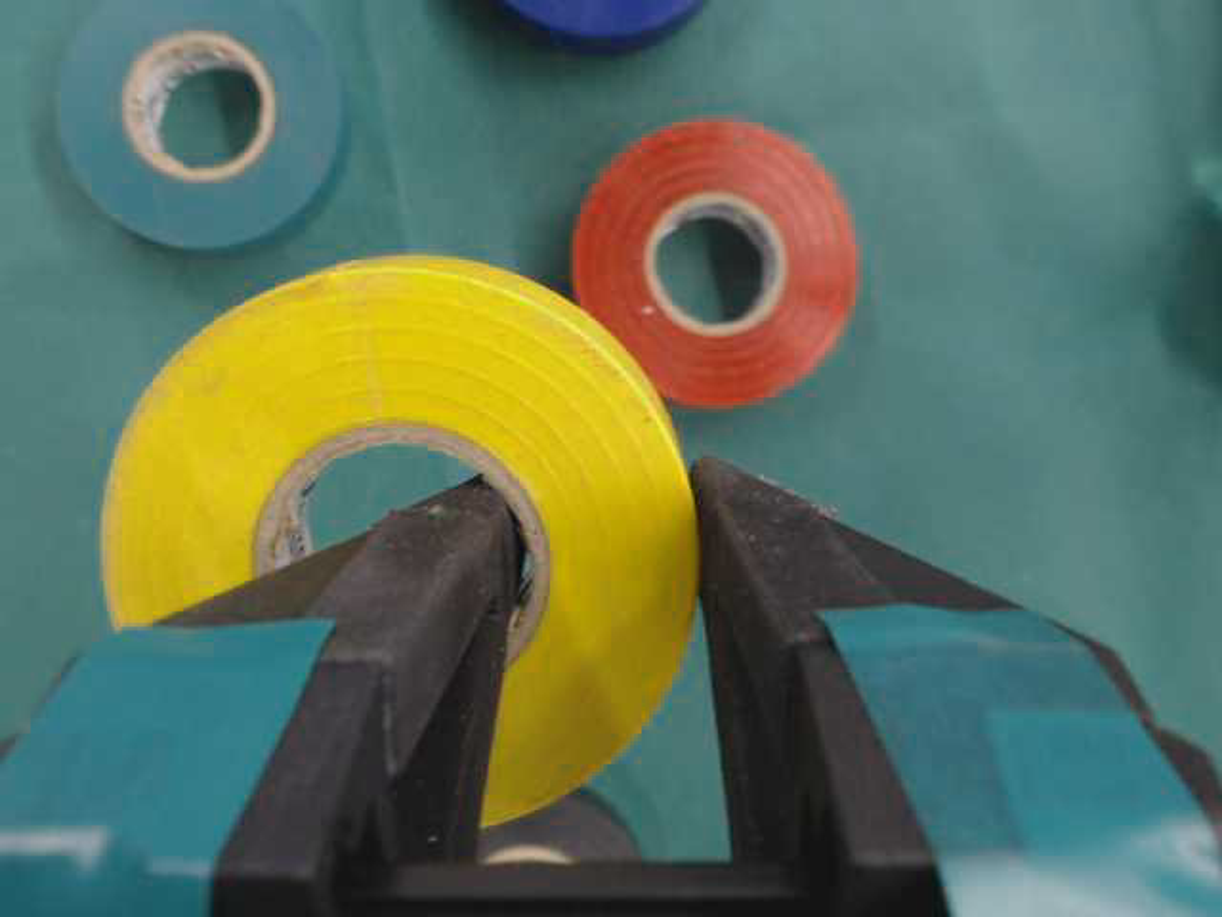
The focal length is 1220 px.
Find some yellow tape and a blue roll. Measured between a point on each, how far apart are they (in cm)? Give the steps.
Yellow tape: at (451, 344), depth: about 13.7 cm
Blue roll: at (138, 48), depth: about 31.4 cm
Difference in the image plane: about 13.8 cm
Depth difference = 31.4 - 13.7 = 17.7 cm
Total distance = sqrt(difference in the image plane^2 + depth difference^2) = sqrt(13.8^2 + 17.7^2) = 22.4 cm
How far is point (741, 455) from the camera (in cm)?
33.9
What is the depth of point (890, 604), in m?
0.100
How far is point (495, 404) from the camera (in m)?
0.139
